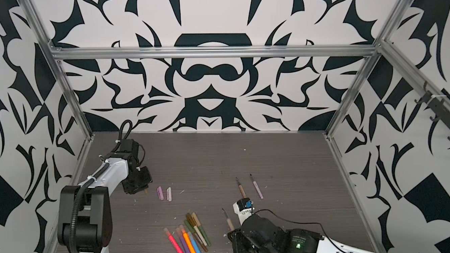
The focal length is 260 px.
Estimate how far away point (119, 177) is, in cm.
67.2
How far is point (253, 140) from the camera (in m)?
1.247
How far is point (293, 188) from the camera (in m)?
1.033
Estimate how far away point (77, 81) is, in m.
1.059
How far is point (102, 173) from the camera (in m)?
0.601
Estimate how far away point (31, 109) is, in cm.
86.9
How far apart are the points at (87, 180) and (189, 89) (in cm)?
66.8
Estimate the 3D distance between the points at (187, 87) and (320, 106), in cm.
61.8
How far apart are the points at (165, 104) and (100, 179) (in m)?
0.650
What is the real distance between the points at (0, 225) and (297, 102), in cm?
118.6
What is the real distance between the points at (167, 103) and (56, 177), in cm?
55.4
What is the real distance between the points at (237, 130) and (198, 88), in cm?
31.0
